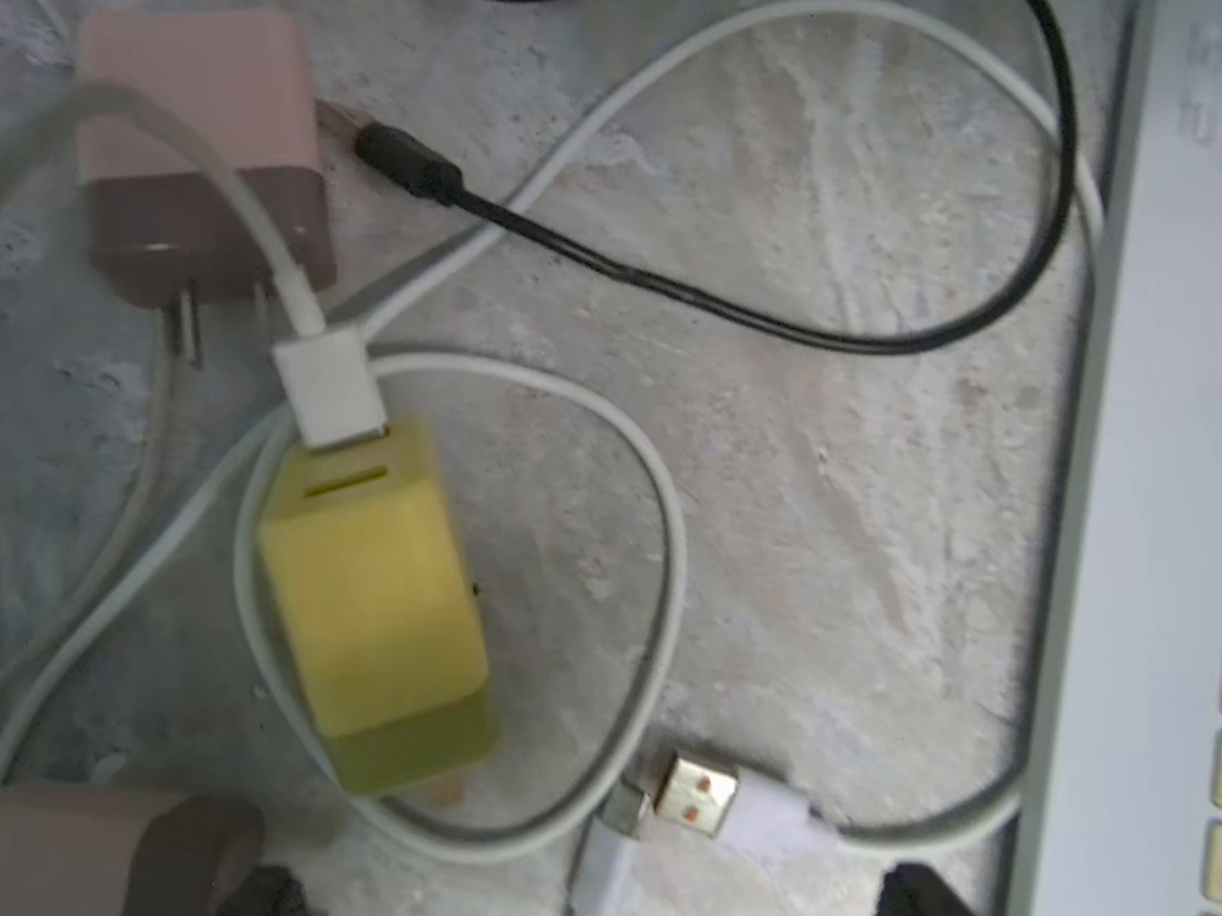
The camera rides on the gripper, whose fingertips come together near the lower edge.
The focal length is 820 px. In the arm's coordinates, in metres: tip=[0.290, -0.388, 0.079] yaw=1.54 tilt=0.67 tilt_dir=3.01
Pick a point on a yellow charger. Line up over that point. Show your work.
Yellow charger: at (373, 610)
Spot straight below the gripper: (558, 790)
Error right in the picture: about -0.031 m
Error up in the picture: about 0.032 m
Picture right, in the arm's axes = (cos(yaw), sin(yaw)) = (cos(1.54), sin(1.54)) = (0.031, 1.000)
Picture up, in the arm's axes = (-sin(yaw), cos(yaw)) = (-1.000, 0.031)
Move = error right * picture right + error up * picture up = -0.031 * (0.031, 1.000) + 0.032 * (-1.000, 0.031) = (-0.033, -0.030) m
New position = tip + move = (0.290, -0.388) + (-0.033, -0.030) = (0.257, -0.418) m
Length of the move = sqrt((-0.033)^2 + (-0.030)^2) = 0.045 m
Lined up to begin with (within 0.02 m)? 0.045 >= 0.02, so no
